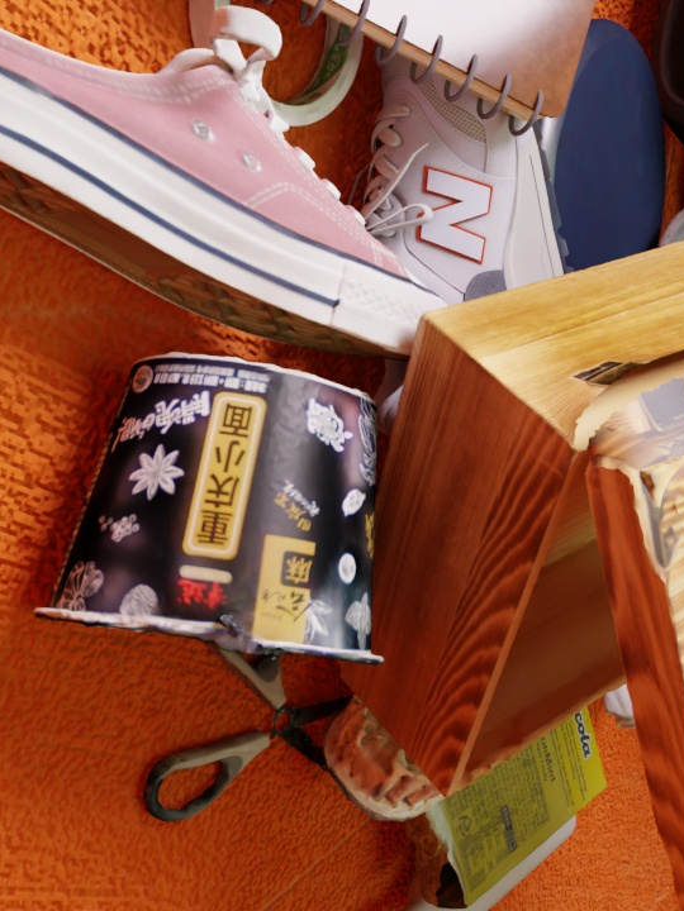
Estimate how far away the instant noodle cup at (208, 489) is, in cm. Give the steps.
Opposite edges: (36, 609), (371, 609)
True size ~ 13.9 cm
Apparent size = 371 - 36 = 335 px
Focal length ~ 1160 px
Depth = focal length * true size / apparent size = 1160 * 13.9 / 335 = 48.1 cm
